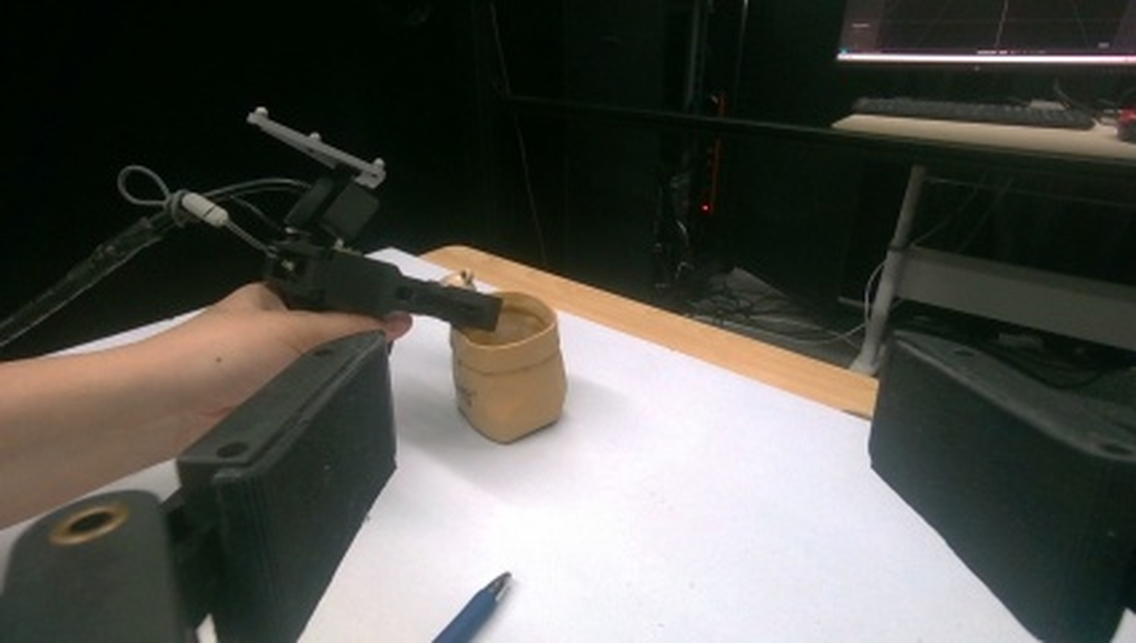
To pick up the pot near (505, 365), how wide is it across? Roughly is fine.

About 3 inches

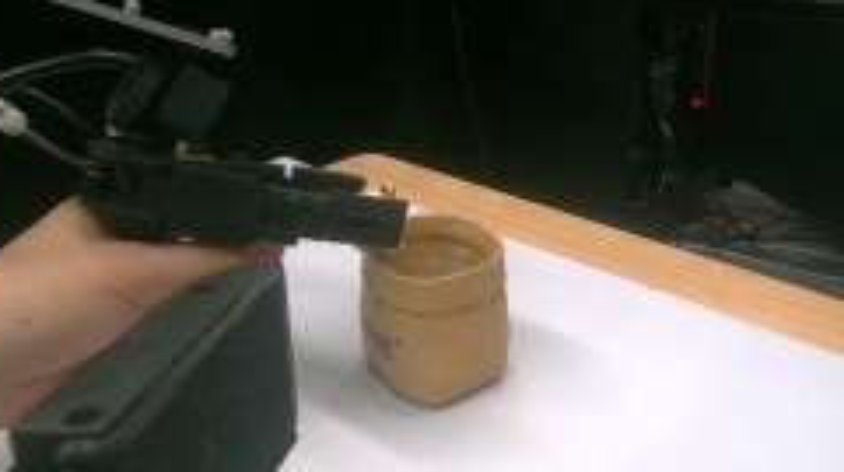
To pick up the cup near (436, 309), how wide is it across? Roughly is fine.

About 3 inches

